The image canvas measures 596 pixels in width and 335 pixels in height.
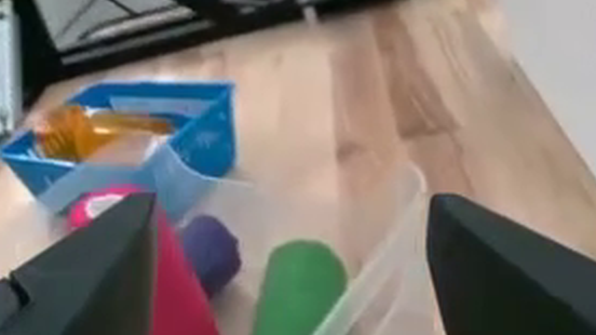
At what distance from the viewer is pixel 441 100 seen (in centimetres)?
50.5

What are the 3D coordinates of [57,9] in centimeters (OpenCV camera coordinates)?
(-27.4, -17.8, 75.9)

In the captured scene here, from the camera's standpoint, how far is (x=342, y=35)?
660 millimetres

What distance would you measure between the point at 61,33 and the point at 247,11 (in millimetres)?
225

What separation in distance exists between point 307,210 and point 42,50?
462mm

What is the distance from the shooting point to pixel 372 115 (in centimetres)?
51.2

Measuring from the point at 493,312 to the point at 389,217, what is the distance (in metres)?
0.319

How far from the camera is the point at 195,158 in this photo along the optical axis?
461 millimetres

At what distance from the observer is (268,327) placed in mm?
291

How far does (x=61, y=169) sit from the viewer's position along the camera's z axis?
0.451 m

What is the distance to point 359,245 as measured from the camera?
0.390m

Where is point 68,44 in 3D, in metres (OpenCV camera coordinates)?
(-0.269, -0.143, 0.787)

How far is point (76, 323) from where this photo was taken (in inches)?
2.63

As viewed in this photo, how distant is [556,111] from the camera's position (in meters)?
0.445

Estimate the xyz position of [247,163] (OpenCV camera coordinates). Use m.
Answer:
(-0.037, -0.004, 0.499)

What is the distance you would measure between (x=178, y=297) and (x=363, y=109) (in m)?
0.278

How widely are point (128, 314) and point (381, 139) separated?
1.323 feet
